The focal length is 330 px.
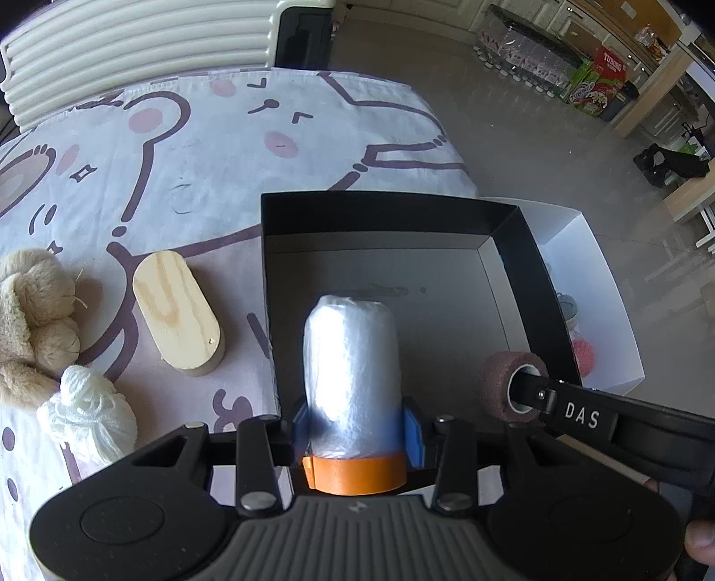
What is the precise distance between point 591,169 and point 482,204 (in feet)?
3.19

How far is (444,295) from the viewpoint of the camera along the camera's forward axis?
0.27 metres

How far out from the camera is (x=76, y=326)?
0.18 m

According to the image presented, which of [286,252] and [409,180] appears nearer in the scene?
[286,252]

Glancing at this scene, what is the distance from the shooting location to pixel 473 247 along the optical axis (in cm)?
29.0

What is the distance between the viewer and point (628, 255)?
68.1 centimetres

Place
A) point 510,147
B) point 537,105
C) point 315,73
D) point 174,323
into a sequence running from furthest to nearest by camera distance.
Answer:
point 537,105 → point 510,147 → point 315,73 → point 174,323

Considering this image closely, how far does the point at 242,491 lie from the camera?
0.06m

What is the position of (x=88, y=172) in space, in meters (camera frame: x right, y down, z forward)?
(-0.282, -0.162, 0.236)

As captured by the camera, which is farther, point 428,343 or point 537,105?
point 537,105

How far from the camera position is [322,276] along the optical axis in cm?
24.8

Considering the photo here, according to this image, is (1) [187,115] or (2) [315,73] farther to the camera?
(2) [315,73]

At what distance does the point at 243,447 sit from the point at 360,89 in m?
0.43

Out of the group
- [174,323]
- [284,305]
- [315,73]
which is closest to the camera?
[174,323]

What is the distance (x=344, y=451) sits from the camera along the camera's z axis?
0.410 ft

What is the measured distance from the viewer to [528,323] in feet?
0.80

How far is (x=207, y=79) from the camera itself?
299 mm

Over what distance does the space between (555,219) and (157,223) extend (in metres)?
0.58

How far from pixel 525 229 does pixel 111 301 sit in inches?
12.88

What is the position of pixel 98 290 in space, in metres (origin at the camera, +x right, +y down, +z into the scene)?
(-0.205, -0.029, 0.206)

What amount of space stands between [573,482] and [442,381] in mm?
185

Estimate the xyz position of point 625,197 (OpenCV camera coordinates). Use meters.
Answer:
(0.933, -0.449, 0.813)

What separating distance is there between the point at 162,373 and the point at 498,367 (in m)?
0.22
